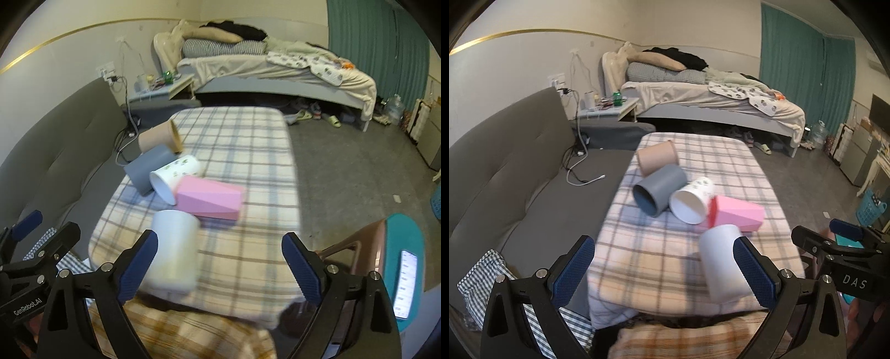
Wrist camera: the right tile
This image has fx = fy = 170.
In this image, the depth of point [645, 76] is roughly 1460 millimeters.
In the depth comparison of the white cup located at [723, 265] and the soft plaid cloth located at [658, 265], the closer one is the white cup.
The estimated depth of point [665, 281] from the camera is 233 millimeters.
